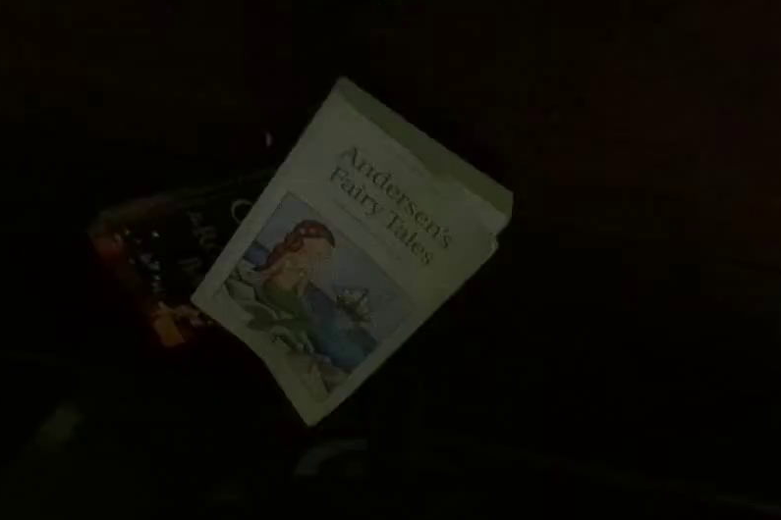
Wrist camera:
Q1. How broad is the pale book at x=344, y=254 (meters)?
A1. 0.131 m.

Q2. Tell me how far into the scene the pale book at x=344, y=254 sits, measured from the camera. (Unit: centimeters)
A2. 45.8 cm.

